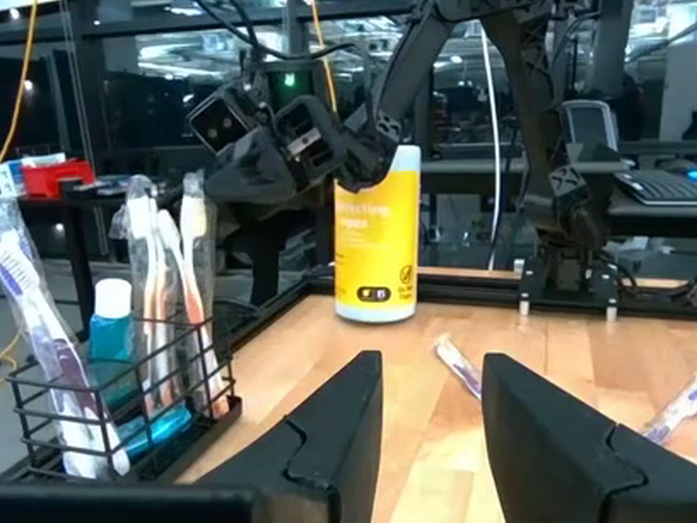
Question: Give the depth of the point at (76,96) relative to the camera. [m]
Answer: It's 3.929 metres away.

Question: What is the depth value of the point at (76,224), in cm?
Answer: The camera is 274.3 centimetres from the point at (76,224).

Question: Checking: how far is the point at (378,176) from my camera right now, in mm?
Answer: 563 millimetres, roughly.

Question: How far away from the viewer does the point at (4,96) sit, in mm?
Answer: The depth is 4290 millimetres.

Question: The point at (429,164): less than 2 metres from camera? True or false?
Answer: True.

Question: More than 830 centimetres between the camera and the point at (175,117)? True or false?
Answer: False.

